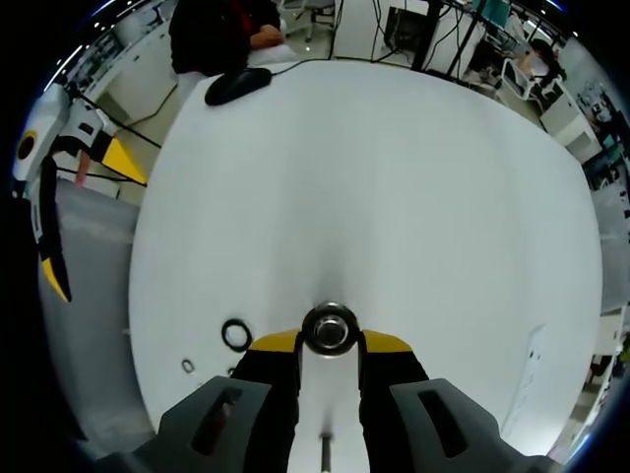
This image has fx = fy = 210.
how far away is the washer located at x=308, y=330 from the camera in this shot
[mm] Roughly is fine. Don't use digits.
One hundred twenty-three millimetres
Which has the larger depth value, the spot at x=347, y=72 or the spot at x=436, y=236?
The spot at x=347, y=72
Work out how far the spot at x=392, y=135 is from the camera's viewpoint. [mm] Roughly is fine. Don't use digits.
Two hundred sixteen millimetres
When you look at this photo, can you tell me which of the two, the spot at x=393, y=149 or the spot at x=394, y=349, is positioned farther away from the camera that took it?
The spot at x=393, y=149
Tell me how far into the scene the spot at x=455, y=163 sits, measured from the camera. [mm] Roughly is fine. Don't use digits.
Two hundred seven millimetres
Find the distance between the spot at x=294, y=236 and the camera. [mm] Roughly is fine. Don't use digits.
One hundred ninety-three millimetres
